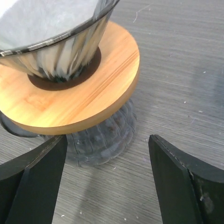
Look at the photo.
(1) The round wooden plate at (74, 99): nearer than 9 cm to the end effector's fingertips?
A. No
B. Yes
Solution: B. Yes
